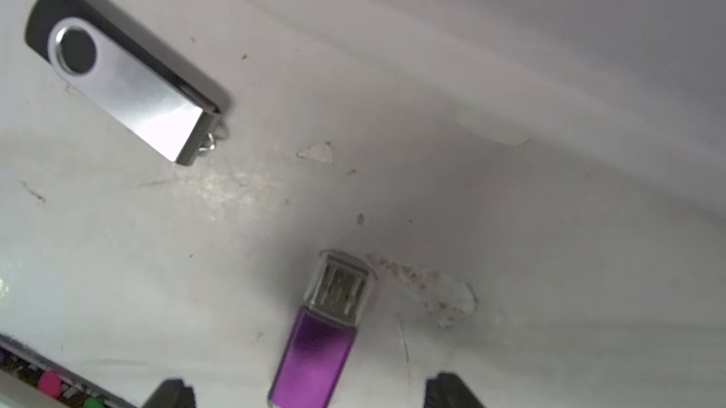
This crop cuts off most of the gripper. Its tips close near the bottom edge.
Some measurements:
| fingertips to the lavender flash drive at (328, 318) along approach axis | 2.7 cm |
